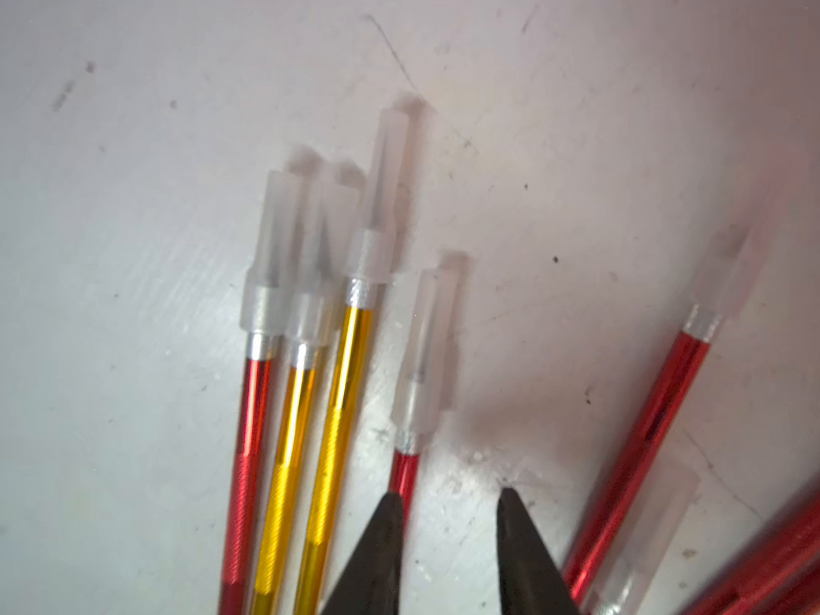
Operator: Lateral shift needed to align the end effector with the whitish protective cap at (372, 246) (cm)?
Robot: Left 2.3 cm
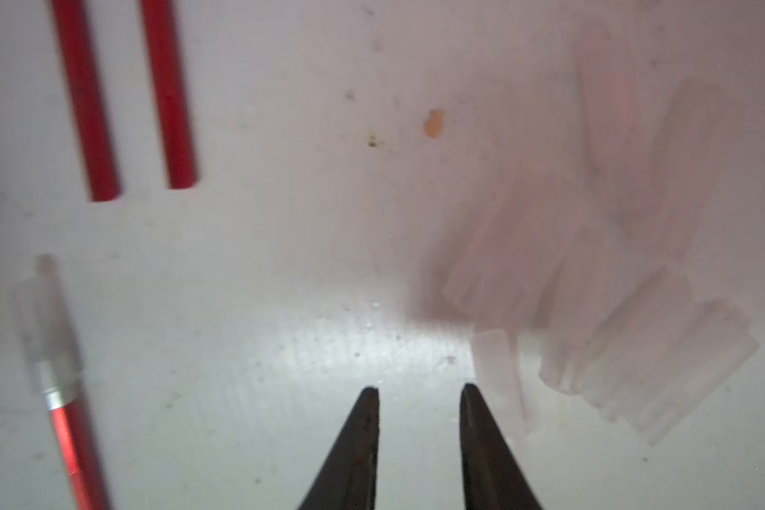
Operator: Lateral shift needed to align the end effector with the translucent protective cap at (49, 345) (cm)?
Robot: Left 15.8 cm
